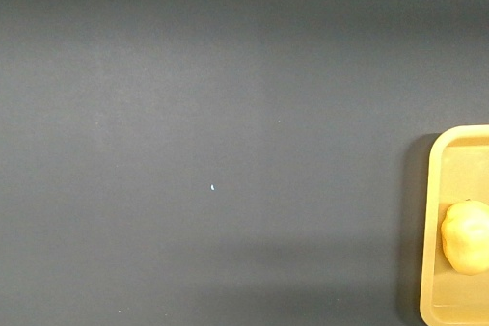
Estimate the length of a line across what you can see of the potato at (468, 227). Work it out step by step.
Actual span ≈ 9.2 cm
Opposite edges: (468, 200), (468, 274)
Apparent span = 274 - 200 = 74 px
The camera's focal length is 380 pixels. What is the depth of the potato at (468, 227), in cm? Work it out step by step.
Distance from the camera = focal length * actual span / apparent span = 380 * 9.2 / 74 = 47.2 cm
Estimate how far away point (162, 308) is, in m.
0.528
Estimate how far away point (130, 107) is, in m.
0.487
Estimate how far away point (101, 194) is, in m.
0.507
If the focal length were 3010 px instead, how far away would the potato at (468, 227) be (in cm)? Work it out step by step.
Distance from the camera = focal length * actual span / apparent span = 3010 * 9.2 / 74 = 374.2 cm
